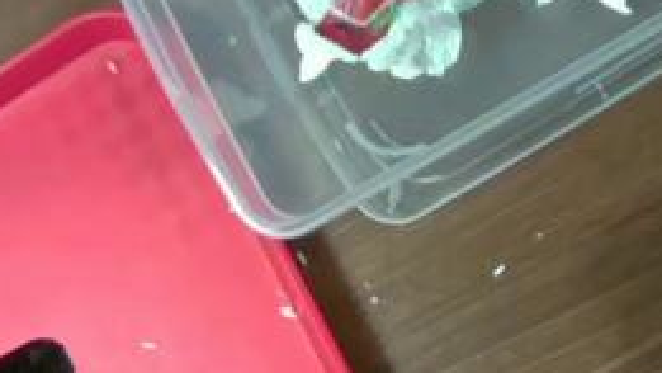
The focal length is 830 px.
For this image, determine the depth of the surface at 508,189.
354 mm
Could you estimate how far the surface at 622,11 is from the camera?
328 mm
I want the depth gap: how far behind the surface at 303,204 is the surface at 391,130?
57 mm
Depth reading at the surface at 523,181?
352 mm
Depth to the surface at 196,199, please.
403 mm
Between the surface at 508,189 and the surface at 574,300, what's the distance?
55 mm
From the surface at 523,181, how far is the surface at 303,204?
101 mm
